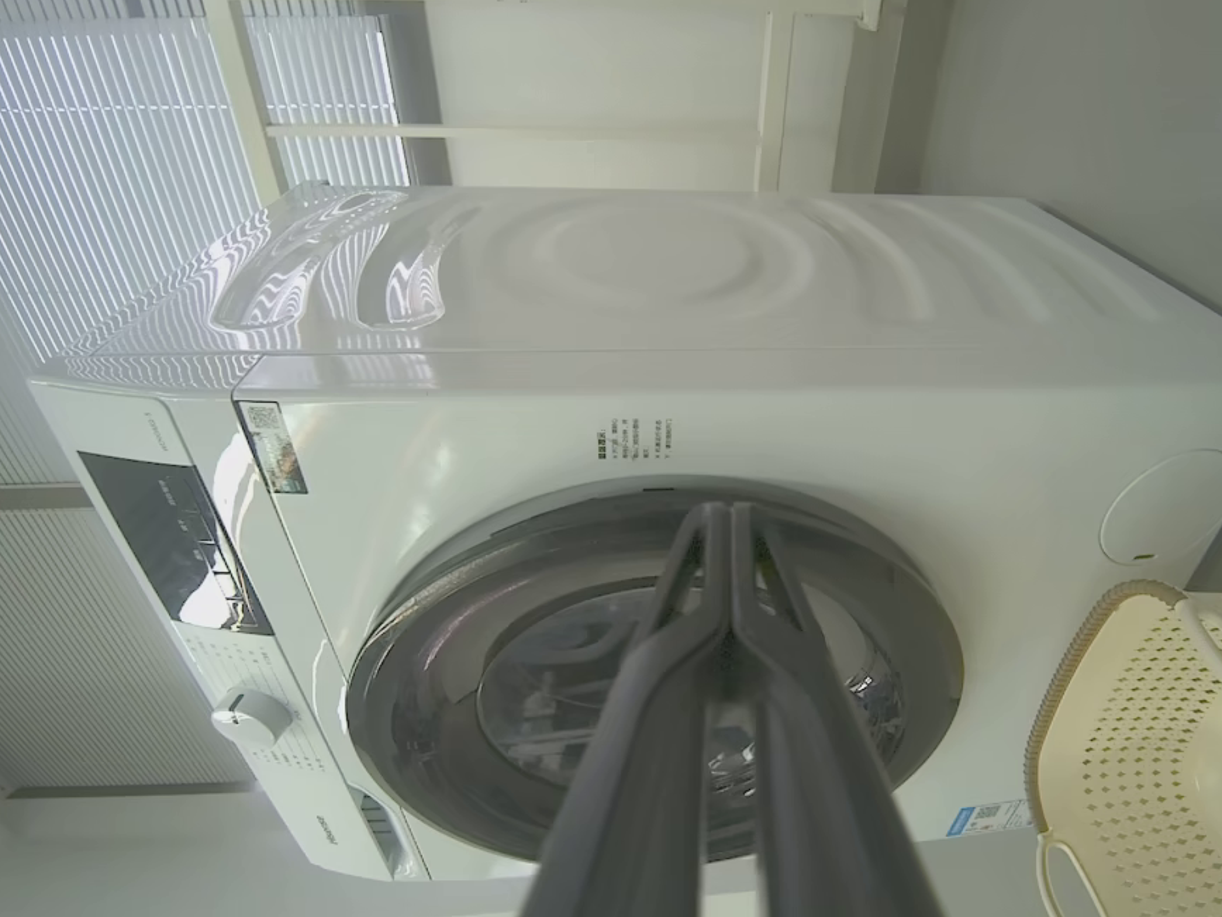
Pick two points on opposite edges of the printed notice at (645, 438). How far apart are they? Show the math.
True size ~ 4.7 cm
Edge pixels: (596, 438), (673, 438)
Size in pixels = 673 - 596 = 77 px
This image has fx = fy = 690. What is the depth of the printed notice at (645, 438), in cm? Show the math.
Distance = focal length * true size / size in pixels = 690 * 4.7 / 77 = 42.1 cm
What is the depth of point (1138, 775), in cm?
57.0
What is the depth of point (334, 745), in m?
0.602
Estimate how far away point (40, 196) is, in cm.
125.1
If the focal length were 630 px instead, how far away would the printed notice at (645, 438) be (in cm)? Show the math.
Distance = focal length * true size / size in pixels = 630 * 4.7 / 77 = 38.5 cm
